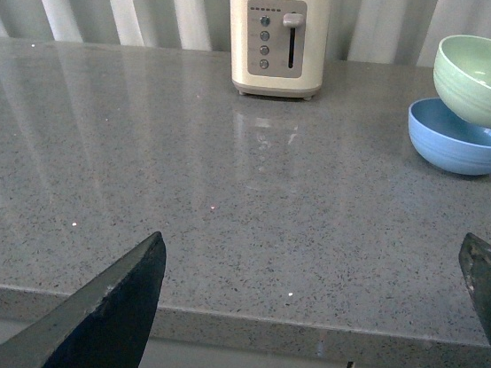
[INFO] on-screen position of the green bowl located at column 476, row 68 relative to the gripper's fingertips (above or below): Above
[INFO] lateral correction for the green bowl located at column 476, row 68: Right
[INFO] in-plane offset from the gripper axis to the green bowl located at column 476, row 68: 9.0 inches to the right and 1.3 inches down
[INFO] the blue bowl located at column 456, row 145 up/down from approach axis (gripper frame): 3.4 inches down
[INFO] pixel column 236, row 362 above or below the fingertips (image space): Below
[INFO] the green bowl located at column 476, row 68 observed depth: 16.3 inches
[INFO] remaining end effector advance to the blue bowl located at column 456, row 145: 9.7 inches
